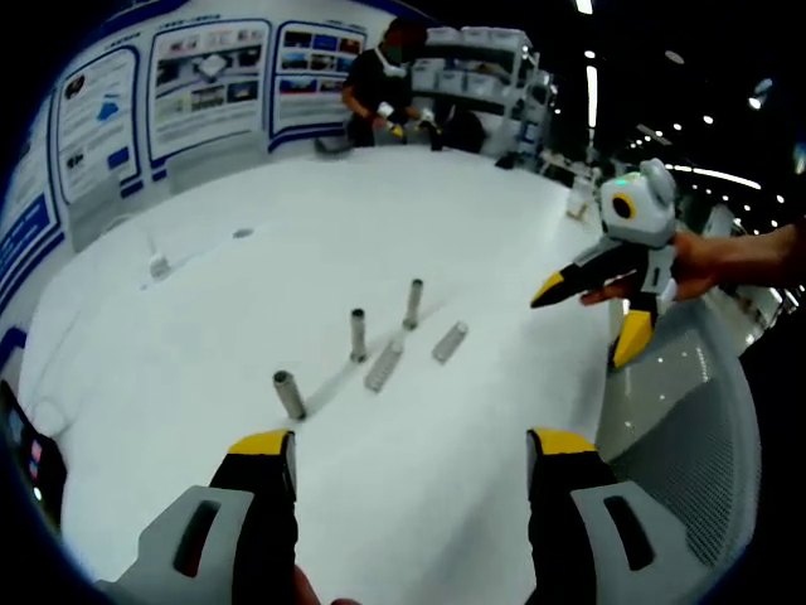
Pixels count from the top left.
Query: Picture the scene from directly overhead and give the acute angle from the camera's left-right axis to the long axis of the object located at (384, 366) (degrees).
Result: 68
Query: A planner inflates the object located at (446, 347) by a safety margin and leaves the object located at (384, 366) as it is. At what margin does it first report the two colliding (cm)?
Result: 2.9
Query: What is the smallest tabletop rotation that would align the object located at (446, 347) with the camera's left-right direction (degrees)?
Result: 53
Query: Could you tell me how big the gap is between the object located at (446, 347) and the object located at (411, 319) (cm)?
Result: 3.3
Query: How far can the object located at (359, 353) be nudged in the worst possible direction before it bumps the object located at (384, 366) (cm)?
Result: 1.0
